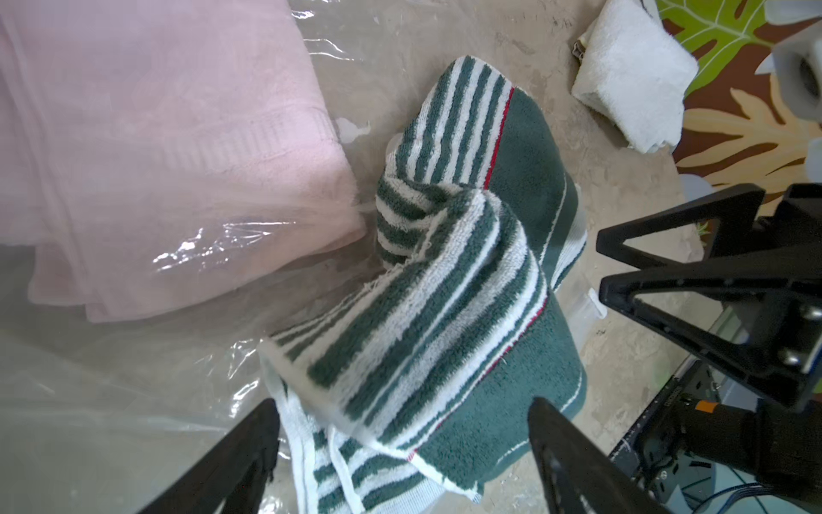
Prompt: need to line up on the bagged pink towel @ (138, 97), how much each way
Answer in a sentence.
Response: That's 0.145 meters to the left and 0.088 meters up.

Prompt: How far to go forward till I'm level with the cloth @ (386, 368)? Answer in a sentence.
Response: It's 0.027 meters.

Prompt: For alignment with the cloth @ (386, 368), what lateral step should the arm take? Tell me briefly.
Response: Best guess: 0.009 meters to the left.

